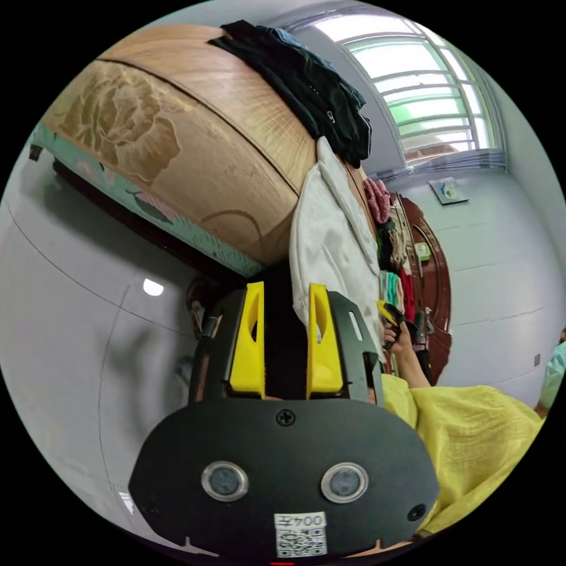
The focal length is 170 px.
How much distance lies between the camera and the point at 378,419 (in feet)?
0.14

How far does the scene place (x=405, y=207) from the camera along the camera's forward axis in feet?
6.36

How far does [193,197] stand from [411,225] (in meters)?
2.56

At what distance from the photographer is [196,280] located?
795 mm

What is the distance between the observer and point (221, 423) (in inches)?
1.69

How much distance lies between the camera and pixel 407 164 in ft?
6.12

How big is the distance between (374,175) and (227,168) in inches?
122.57

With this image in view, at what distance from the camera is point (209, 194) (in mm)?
287

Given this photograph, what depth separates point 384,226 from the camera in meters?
1.42

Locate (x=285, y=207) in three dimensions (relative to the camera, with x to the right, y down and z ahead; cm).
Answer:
(-0.1, -18.1, 34.2)

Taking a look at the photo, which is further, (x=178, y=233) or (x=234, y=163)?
(x=178, y=233)

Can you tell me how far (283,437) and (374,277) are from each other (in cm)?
94.2

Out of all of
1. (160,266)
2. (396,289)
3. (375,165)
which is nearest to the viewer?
(160,266)

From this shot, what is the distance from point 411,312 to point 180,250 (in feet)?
5.11

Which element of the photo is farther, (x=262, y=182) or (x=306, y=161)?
(x=306, y=161)

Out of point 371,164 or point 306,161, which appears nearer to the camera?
point 306,161

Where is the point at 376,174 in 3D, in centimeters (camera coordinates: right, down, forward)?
(157.8, -197.6, 221.7)

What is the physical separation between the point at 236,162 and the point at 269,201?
108mm

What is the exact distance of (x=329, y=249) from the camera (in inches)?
16.88

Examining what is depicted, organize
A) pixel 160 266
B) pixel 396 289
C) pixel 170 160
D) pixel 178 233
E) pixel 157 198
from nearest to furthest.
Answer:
pixel 170 160
pixel 157 198
pixel 178 233
pixel 160 266
pixel 396 289

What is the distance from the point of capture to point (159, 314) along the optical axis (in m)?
0.64

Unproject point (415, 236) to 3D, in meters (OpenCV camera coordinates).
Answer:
(1.727, -0.692, 1.730)

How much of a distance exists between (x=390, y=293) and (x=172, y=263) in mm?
1452
